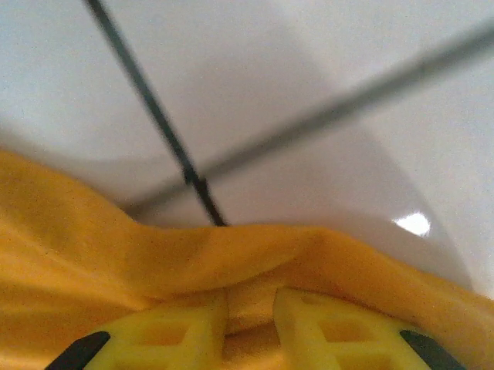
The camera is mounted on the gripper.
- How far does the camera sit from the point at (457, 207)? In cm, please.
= 7.7
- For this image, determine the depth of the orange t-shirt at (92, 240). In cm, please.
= 7.8
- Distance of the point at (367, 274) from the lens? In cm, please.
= 7.5
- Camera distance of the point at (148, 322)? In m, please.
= 0.069
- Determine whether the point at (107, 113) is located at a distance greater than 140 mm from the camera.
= No
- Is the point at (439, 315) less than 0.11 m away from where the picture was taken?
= Yes
